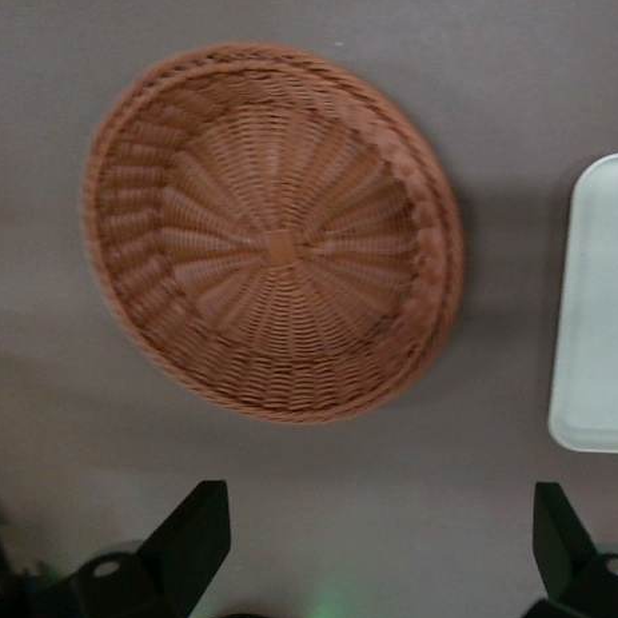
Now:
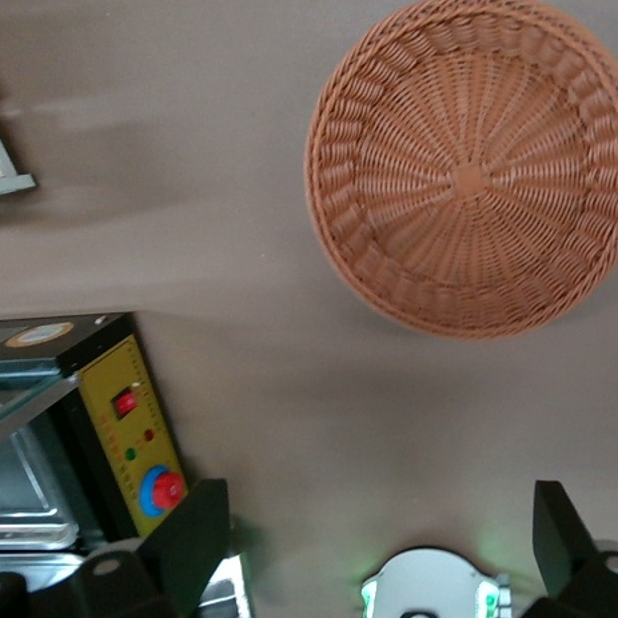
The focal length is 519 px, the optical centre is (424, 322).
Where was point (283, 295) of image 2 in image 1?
[89, 339]
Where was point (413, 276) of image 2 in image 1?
[226, 341]
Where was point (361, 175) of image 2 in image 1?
[166, 225]
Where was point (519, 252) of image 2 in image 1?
[340, 331]
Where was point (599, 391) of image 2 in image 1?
[432, 482]
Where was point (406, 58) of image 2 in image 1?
[208, 104]
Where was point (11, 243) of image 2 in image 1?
out of view
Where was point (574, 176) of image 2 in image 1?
[400, 258]
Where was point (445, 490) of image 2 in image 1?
[268, 561]
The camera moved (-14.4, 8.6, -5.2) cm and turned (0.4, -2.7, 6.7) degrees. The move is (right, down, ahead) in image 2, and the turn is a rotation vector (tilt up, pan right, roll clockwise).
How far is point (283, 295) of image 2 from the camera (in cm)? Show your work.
Same point in image 1: (89, 339)
Lens distortion: small
Without the rotation = (89, 339) rotated by (-0.4, 2.7, -6.7) degrees = (127, 379)
Shift in x = 127 − 283 = -156 px
Pixels from centre = 127 − 424 = -297 px
Depth = (focal length × move right − pixels from centre × move ahead) / shift = (519 × (-14.4) − (-297) × (-5.2)) / (-156) = (-7473.6 − 1544.4) / (-156) = -9018 / (-156) = 57.8 cm
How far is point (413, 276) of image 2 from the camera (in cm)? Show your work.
Same point in image 1: (226, 341)
Lens distortion: small
Without the rotation = (226, 341) rotated by (-0.4, 2.7, -6.7) degrees = (257, 365)
Shift in x = 257 − 413 = -156 px
Pixels from centre = 257 − 424 = -167 px
Depth = (focal length × move right − pixels from centre × move ahead) / shift = (519 × (-14.4) − (-167) × (-5.2)) / (-156) = (-7473.6 − 868.4) / (-156) = -8342 / (-156) = 53.5 cm
